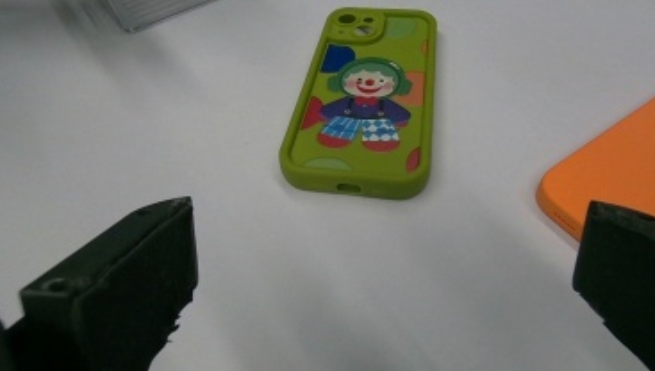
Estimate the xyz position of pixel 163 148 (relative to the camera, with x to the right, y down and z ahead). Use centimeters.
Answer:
(-9.3, -2.1, 22.4)

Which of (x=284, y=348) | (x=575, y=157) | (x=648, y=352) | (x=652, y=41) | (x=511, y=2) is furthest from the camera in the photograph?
(x=511, y=2)

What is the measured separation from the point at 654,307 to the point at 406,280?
0.328ft

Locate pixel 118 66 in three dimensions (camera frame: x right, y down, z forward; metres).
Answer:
(-0.147, -0.084, 0.279)

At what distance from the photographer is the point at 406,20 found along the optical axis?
260 mm

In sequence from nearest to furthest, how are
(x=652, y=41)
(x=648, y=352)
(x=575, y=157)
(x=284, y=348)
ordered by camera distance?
1. (x=648, y=352)
2. (x=284, y=348)
3. (x=575, y=157)
4. (x=652, y=41)

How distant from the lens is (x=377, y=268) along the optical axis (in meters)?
0.17

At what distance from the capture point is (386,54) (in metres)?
0.24

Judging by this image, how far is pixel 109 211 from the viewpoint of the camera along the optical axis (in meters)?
0.20

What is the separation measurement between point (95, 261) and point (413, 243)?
0.13m

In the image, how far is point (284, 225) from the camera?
185 mm

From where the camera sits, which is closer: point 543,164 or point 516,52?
point 543,164

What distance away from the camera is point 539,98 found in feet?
0.72

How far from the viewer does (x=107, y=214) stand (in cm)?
20.1

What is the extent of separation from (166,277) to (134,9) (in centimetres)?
32.5

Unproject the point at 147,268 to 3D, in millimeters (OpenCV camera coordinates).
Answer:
(-32, 15, 70)

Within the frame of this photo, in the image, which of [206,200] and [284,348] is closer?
[284,348]

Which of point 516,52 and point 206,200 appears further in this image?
point 516,52

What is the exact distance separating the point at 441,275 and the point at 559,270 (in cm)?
4.9

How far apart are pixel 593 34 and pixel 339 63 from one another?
174 millimetres

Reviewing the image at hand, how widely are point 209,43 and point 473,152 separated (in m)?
0.20

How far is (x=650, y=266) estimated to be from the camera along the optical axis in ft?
0.22

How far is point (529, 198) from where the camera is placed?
18.0cm
